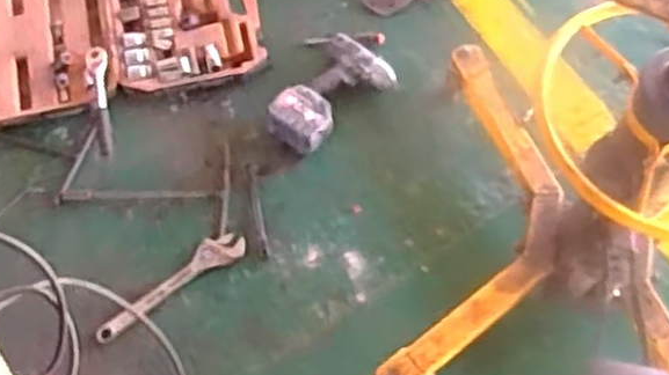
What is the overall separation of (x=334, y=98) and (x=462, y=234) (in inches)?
14.77

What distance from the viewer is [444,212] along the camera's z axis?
5.021 ft

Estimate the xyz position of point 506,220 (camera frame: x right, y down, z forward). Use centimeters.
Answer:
(31.8, 6.1, 150.9)

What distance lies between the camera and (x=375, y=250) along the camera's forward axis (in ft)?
4.989

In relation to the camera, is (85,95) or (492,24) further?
(492,24)

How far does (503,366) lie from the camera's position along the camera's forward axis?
1.413 meters

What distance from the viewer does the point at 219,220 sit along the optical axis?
5.000 ft

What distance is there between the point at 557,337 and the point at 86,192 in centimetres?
87.7

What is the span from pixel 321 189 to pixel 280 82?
24.7 centimetres

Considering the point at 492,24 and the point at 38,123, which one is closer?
the point at 38,123

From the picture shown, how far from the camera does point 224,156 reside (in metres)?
1.635

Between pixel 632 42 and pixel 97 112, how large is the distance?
1061mm

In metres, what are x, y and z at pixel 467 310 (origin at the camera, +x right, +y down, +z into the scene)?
(0.218, 0.201, 1.345)

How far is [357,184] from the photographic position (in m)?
1.546

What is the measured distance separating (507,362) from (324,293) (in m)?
0.341

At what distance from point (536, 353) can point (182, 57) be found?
85.2cm

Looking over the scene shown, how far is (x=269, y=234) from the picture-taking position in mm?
1519

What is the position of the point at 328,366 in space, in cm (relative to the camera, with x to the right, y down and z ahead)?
(-0.8, 30.9, 145.3)

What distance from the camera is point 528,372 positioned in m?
1.410

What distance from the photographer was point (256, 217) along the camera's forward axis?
5.052 ft
